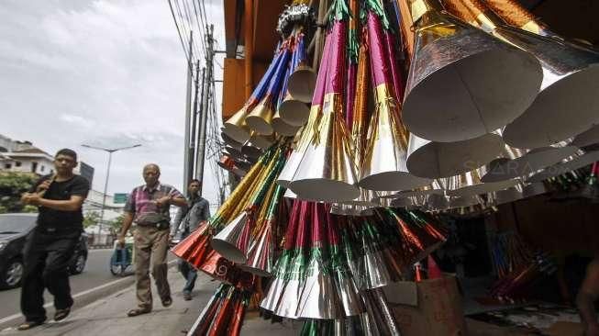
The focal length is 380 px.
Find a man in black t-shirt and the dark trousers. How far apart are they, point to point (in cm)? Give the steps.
Man in black t-shirt: at (53, 239), depth: about 320.5 cm
Dark trousers: at (47, 271), depth: about 311.1 cm
Difference across the image: about 24.7 cm
Depth difference = 320.5 - 311.1 = 9.4 cm
Total distance = sqrt(difference across the image^2 + depth difference^2) = sqrt(24.7^2 + 9.4^2) = 26.4 cm
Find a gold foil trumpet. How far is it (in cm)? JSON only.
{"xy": [384, 124], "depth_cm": 107.1}
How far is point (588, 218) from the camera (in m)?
2.96
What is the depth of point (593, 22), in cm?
258.4
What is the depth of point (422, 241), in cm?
124.5
